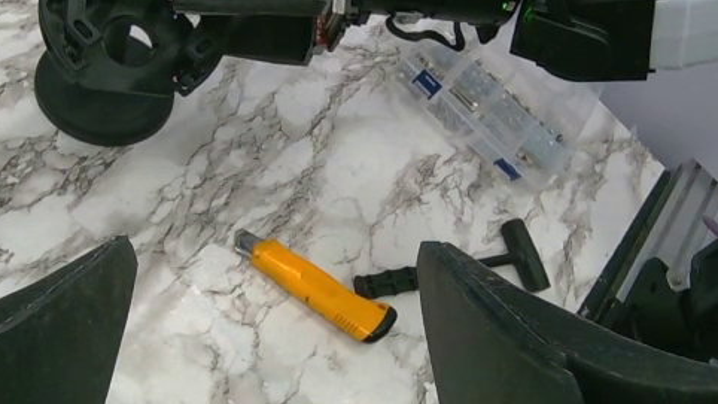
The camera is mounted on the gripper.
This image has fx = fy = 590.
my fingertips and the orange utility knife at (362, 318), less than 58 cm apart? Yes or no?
Yes.
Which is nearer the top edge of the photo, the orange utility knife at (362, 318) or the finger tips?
The finger tips.
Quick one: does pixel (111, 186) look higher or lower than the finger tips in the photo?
Higher.
